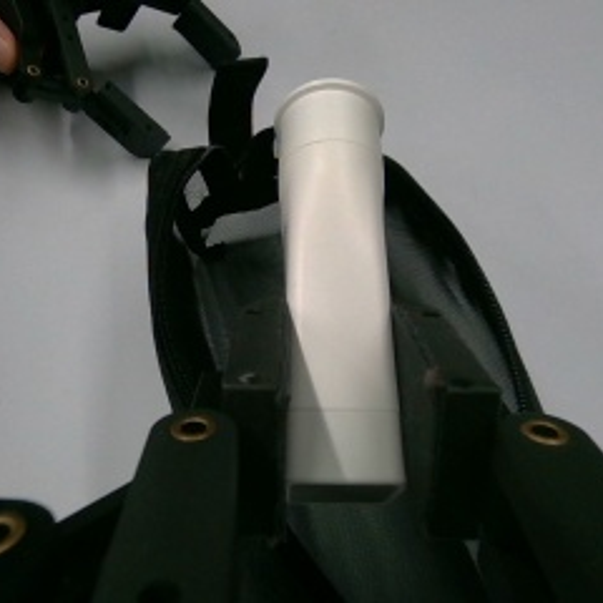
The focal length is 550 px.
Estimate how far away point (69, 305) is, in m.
0.238
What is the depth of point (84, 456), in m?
0.196
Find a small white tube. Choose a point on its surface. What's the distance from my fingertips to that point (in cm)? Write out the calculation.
Where the fingertips would meet: at (326, 333), depth ≈ 11.2 cm
Small white tube: at (345, 433), depth ≈ 9.0 cm
Forward = object depth − fingertip depth = 9.0 − 11.2 = -2.2 cm
Right of the fingertips ≈ 0.1 cm
Down from the fingertips ≈ 1.5 cm
Distance = √(forward² + right² + down²) = √((-2.2)² + 0.1² + 1.5²) = 2.7 cm
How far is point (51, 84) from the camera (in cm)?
25.8
